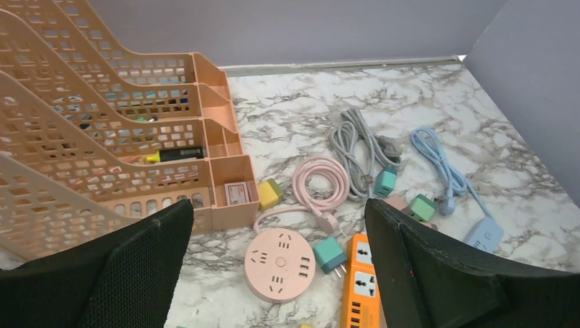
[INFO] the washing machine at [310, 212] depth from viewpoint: No washing machine in this image
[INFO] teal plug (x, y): [330, 254]
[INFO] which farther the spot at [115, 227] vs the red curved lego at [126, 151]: No red curved lego in this image
